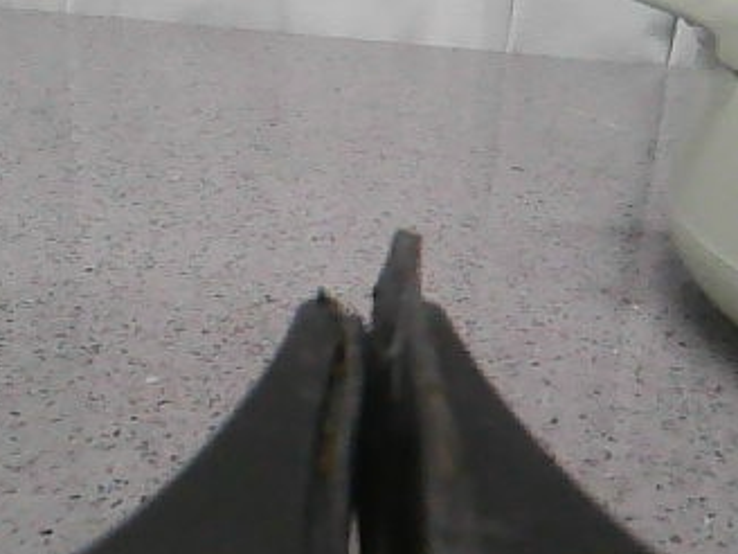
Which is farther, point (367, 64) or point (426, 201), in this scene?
point (367, 64)

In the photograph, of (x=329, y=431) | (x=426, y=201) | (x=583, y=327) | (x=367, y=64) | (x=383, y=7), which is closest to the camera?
(x=329, y=431)

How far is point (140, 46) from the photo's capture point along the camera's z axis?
2.327ft

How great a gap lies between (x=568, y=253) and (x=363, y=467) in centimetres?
34.2

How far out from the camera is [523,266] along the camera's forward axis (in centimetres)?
42.7

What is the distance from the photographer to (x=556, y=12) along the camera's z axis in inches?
29.95

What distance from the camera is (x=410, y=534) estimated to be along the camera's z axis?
87 mm

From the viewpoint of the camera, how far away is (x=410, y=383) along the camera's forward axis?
106 mm

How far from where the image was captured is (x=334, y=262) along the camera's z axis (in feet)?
1.374

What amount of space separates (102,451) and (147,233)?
0.145 metres

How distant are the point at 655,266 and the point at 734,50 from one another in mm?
119

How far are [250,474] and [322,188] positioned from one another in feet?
1.346

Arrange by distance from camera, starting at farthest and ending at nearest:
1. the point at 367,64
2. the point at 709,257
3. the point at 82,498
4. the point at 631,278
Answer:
the point at 367,64 → the point at 631,278 → the point at 709,257 → the point at 82,498

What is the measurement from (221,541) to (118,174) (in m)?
0.429

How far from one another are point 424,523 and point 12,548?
0.669 feet

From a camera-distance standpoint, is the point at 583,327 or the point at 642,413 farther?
the point at 583,327

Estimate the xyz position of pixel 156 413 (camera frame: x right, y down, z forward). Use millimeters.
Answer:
(-59, 37, 317)

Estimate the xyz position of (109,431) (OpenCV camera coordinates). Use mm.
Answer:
(-70, 41, 307)

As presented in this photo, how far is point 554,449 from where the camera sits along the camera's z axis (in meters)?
0.314

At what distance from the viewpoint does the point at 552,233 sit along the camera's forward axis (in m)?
0.460

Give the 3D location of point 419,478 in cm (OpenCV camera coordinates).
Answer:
(0.4, 1.6, 9.0)

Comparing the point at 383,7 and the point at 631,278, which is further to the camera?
the point at 383,7

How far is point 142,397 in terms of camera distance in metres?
0.323
